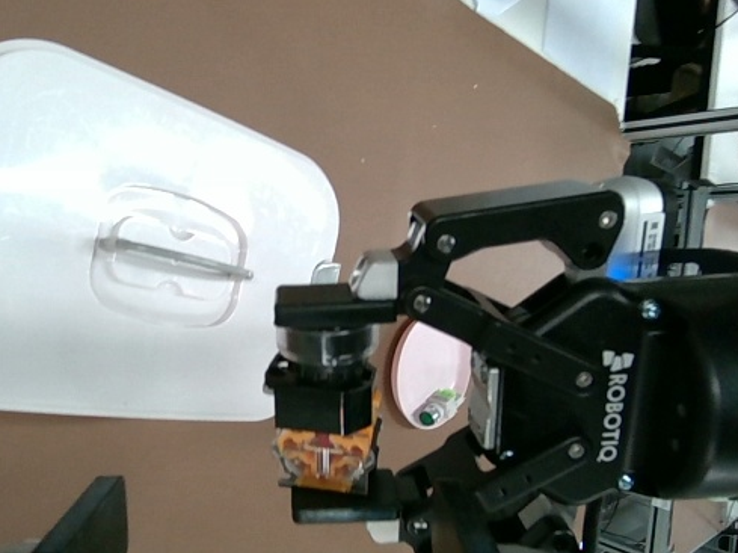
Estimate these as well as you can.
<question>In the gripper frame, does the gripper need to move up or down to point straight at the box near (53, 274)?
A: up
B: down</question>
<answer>A</answer>
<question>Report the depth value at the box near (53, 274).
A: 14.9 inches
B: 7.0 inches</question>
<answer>A</answer>
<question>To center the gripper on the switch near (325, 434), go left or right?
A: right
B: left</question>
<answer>A</answer>
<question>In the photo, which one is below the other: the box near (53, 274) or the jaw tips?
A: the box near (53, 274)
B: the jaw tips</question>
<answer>B</answer>
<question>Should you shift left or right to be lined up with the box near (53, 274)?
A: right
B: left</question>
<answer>B</answer>
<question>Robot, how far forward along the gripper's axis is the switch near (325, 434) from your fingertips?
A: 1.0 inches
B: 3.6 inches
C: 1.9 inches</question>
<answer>C</answer>
